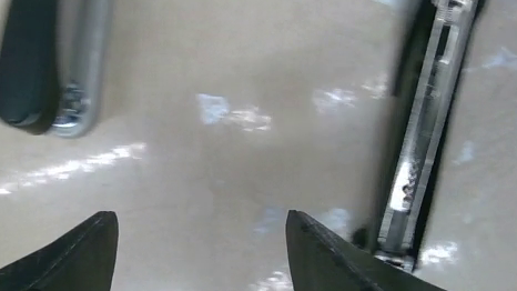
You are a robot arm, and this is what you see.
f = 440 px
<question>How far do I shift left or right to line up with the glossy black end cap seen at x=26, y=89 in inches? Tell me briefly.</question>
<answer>Roughly 3.1 inches left.</answer>
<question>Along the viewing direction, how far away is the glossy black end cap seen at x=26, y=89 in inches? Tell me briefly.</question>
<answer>It's 7.8 inches away.</answer>
